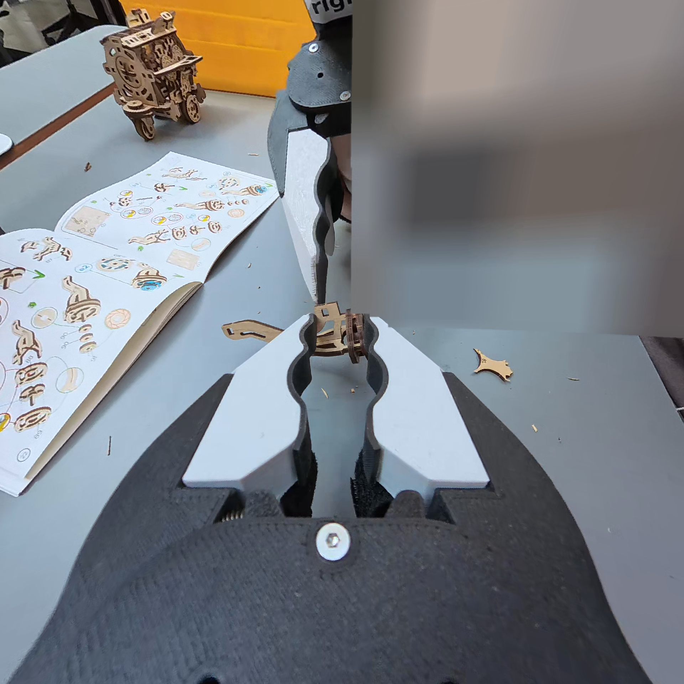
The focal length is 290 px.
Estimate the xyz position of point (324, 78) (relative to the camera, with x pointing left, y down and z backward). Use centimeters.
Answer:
(1.0, -15.1, -16.4)

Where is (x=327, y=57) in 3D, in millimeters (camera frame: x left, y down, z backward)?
(8, -165, -166)

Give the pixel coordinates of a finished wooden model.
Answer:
[155, 70]

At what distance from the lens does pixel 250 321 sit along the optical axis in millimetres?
160

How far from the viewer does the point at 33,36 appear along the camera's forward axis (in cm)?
257.2

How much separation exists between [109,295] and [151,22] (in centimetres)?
33.6

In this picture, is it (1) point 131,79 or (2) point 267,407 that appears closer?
(2) point 267,407

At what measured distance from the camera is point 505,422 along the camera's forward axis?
0.584 ft

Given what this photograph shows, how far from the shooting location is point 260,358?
102mm

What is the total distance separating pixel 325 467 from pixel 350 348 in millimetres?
68

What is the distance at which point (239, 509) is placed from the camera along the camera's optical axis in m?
0.065

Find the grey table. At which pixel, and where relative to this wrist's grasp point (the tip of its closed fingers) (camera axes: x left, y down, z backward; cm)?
(555, 425), offset (-13.4, 6.7, -2.6)

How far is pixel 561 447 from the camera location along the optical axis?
17.2 centimetres

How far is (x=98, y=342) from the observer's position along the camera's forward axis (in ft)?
0.562

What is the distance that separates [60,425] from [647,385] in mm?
362

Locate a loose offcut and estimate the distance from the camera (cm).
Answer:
(494, 364), 19.7 cm

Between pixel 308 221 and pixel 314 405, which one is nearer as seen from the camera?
pixel 308 221

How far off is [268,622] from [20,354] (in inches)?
8.67

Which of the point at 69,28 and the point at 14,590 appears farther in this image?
the point at 69,28

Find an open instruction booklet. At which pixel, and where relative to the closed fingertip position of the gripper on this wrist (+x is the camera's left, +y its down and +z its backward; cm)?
(111,277), offset (15.6, -2.9, -4.2)

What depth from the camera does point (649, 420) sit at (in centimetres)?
18.5
